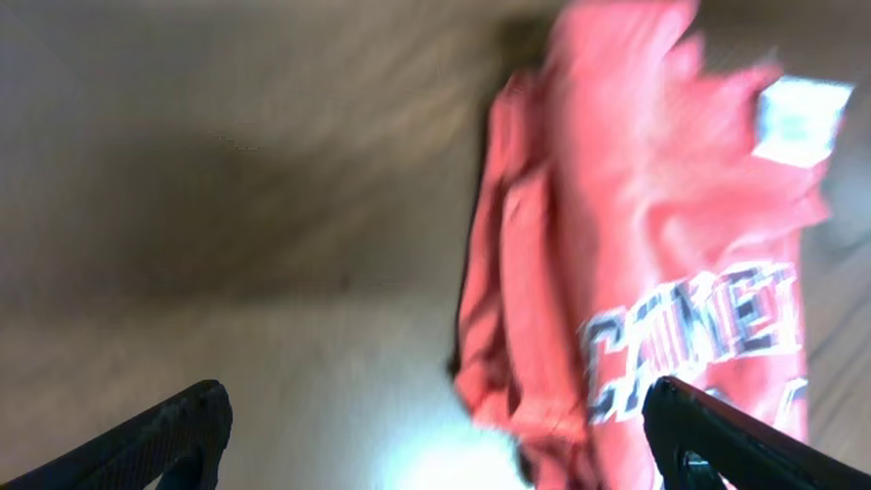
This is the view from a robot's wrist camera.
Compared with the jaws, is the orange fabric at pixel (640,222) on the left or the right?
right

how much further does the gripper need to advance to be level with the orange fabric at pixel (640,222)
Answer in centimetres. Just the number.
12.0

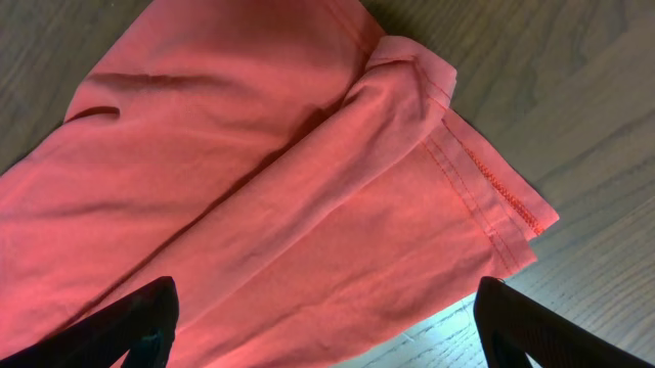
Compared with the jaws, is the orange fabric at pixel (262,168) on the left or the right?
left

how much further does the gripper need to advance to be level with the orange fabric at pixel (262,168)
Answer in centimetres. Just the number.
14.5

